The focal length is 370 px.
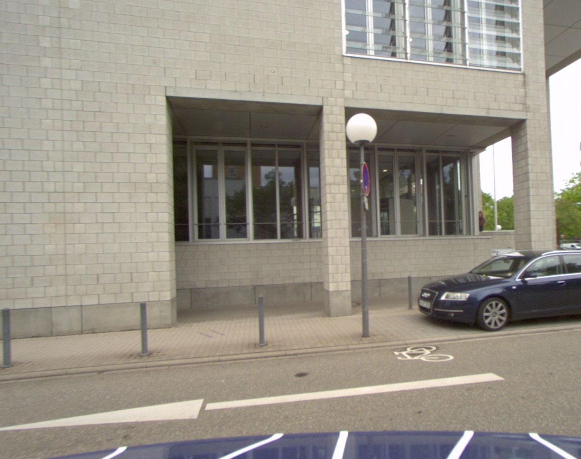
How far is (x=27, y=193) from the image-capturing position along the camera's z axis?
779 centimetres

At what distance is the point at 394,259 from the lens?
11014mm

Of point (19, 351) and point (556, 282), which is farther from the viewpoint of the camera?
point (19, 351)

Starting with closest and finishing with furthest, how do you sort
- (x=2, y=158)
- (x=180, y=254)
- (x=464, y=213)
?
1. (x=2, y=158)
2. (x=180, y=254)
3. (x=464, y=213)

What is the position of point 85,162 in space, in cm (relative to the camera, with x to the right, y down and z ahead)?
(-385, -127, 791)

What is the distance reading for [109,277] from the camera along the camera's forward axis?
7.83 metres

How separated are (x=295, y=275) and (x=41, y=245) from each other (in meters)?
5.74

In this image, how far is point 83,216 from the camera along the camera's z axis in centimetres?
786

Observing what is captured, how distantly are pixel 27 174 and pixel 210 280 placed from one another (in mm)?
4548

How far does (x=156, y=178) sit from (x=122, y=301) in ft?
8.27

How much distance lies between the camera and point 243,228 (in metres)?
11.3

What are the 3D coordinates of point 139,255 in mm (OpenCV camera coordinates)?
(-2899, 536, 7905)

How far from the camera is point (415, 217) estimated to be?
11622 millimetres

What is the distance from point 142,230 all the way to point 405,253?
7238 mm

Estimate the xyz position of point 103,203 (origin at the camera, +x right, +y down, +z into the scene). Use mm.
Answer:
(-3538, -481, 7888)

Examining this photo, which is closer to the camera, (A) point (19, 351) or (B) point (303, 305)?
(A) point (19, 351)

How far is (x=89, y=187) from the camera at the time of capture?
7.89 meters

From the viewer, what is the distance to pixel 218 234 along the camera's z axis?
36.1ft

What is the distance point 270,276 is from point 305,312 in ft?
5.27

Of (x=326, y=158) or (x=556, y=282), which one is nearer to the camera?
(x=556, y=282)

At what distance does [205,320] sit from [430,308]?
5402mm

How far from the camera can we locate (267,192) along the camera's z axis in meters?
19.1

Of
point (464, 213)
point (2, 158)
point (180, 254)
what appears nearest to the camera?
point (2, 158)
